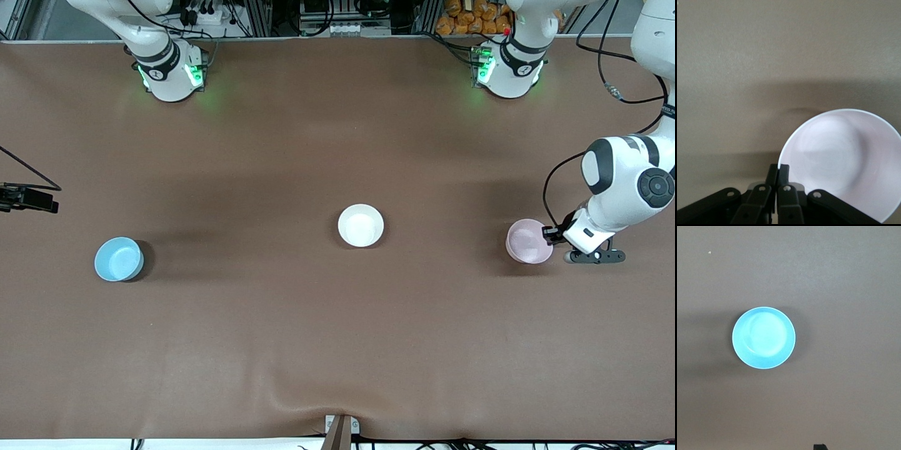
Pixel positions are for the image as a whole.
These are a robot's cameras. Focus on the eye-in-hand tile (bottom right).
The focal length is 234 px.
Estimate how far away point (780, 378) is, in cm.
51.3
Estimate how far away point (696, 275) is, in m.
0.454
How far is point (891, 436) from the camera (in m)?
0.546
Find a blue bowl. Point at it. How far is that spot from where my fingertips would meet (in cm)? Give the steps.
Where the fingertips would meet: pixel (745, 449), depth: about 16.4 cm
Blue bowl: pixel (764, 337), depth: about 48.6 cm
Forward = object depth - fingertip depth = 48.6 - 16.4 = 32.2 cm
Right of the fingertips: about 2.0 cm
Down from the fingertips: about -11.5 cm
Straight-line distance = sqrt(forward^2 + right^2 + down^2) = sqrt(32.2^2 + 2.0^2 + (-11.5)^2) = 34.3 cm
